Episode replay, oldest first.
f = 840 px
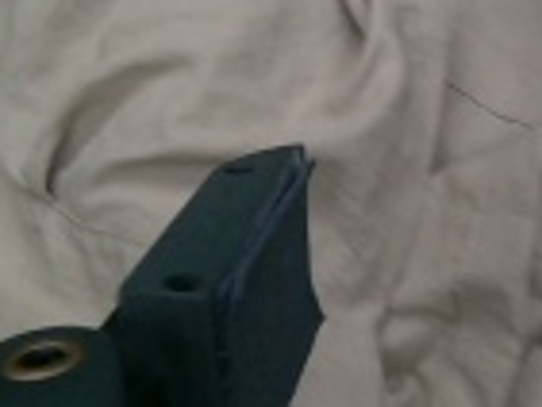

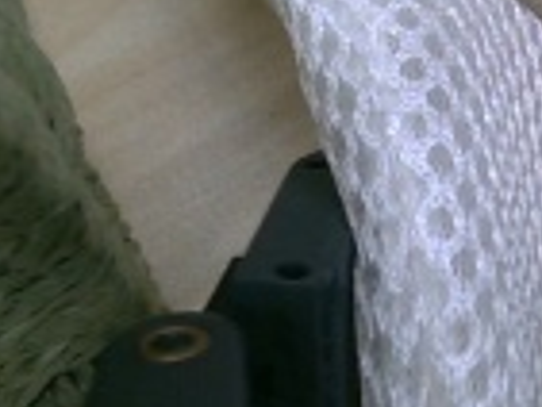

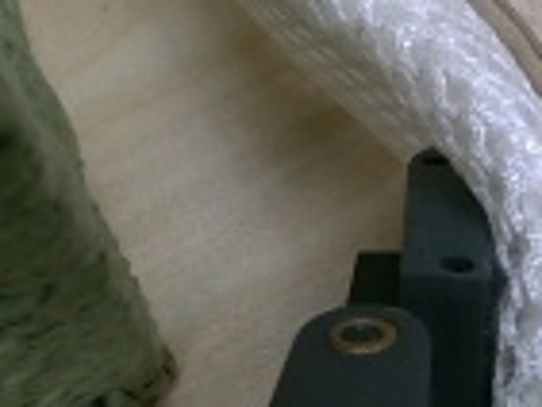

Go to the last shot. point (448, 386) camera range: 79mm
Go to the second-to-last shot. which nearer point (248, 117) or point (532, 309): Point (532, 309)
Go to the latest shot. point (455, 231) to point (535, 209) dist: 9mm
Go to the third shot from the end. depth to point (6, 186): 265mm
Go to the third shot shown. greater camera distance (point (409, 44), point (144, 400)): Point (144, 400)
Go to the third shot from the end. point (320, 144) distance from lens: 221mm
